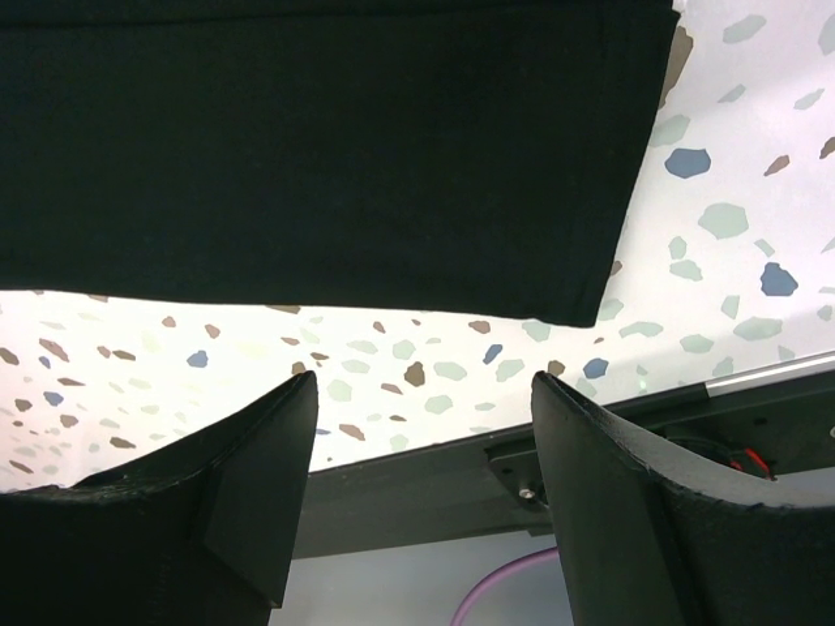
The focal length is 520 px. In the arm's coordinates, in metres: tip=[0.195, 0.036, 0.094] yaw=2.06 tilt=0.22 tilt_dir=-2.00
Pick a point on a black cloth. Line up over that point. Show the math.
Black cloth: pixel (431, 155)
Going straight down, the gripper lands at: (452, 229)
Offset right in the picture ~ -0.009 m
Offset up in the picture ~ 0.032 m
Picture right, in the arm's axes = (cos(yaw), sin(yaw)) = (cos(2.06), sin(2.06)) = (-0.470, 0.883)
Picture up, in the arm's axes = (-sin(yaw), cos(yaw)) = (-0.883, -0.470)
Move = offset right * picture right + offset up * picture up = -0.009 * (-0.470, 0.883) + 0.032 * (-0.883, -0.470) = (-0.024, -0.023) m
Target = tip + move = (0.195, 0.036) + (-0.024, -0.023) = (0.171, 0.013) m
Length of the move = sqrt((-0.024)**2 + (-0.023)**2) = 0.033 m
Lined up already (within 0.02 m)? 0.033 >= 0.02, so no
